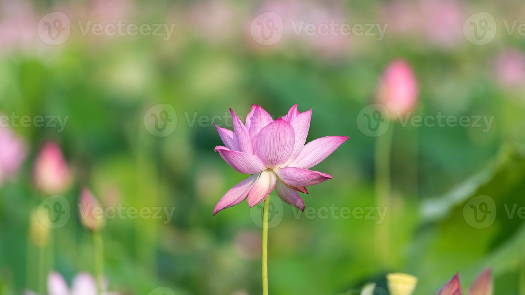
**Determine the length of the blurred pink lotus bud at (398, 88).
[a] 0.13 metres
[b] 0.50 metres
[c] 0.26 metres**
a

**Would a 0.05 metres slot accommodate the blurred pink lotus bud at (398, 88) widthwise?
[a] Yes
[b] No**
b

**please estimate depth for the blurred pink lotus bud at (398, 88)
[a] 3.79 metres
[b] 2.22 metres
[c] 11.07 metres
[d] 6.48 metres**
b

**Planning a pinch grasp on the pink lotus flower at (273, 156): how wide is it?
[a] 0.16 metres
[b] 0.08 metres
[c] 0.04 metres**
a

**Report the depth value at the yellow seed pod.
[a] 0.76 metres
[b] 0.43 metres
[c] 1.34 metres
[d] 2.35 metres**
c

